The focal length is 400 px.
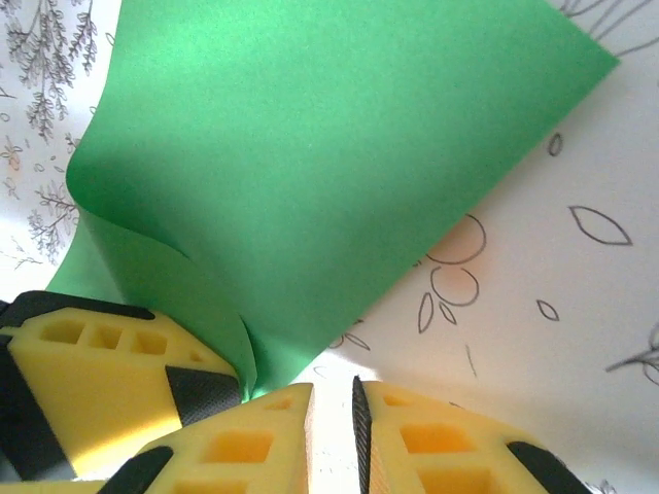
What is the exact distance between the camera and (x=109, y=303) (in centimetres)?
12.6

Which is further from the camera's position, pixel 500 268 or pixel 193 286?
pixel 193 286

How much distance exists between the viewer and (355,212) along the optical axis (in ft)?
0.276

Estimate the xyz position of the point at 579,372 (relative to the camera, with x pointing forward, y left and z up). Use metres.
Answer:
(0.074, -0.046, -0.023)

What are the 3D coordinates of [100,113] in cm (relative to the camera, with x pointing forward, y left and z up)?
(11.4, 6.7, 3.8)

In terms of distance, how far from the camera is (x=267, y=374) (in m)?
0.120

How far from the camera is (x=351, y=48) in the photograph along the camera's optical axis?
7.2 centimetres

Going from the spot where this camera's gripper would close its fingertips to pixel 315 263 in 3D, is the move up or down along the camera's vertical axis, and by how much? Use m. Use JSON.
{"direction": "up", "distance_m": 0.032}

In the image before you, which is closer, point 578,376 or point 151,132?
point 578,376

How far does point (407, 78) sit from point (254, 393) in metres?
0.097

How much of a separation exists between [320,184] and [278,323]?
0.043 meters

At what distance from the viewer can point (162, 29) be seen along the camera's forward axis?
0.308 ft

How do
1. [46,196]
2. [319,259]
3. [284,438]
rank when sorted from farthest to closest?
1. [46,196]
2. [319,259]
3. [284,438]

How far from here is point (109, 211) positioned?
123mm

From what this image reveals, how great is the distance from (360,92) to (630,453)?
0.084m

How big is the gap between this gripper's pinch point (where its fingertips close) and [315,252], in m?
0.035

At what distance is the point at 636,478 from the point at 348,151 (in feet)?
0.272

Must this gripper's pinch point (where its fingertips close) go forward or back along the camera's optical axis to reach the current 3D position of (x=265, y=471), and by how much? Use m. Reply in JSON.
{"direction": "back", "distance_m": 0.036}

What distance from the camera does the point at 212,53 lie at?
88 millimetres

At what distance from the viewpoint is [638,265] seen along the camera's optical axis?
0.208 ft

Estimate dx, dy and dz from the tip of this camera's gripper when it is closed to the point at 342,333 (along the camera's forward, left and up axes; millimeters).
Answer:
(8, -1, 14)

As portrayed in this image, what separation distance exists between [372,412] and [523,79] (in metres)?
0.062

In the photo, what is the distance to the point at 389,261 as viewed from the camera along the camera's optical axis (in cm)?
8.5

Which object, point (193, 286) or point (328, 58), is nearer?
point (328, 58)

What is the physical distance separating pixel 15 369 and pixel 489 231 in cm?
11.3

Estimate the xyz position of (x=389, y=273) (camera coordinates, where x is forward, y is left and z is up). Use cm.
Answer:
(8.6, -1.2, -0.6)

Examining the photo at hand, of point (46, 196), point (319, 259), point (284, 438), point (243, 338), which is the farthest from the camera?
point (46, 196)
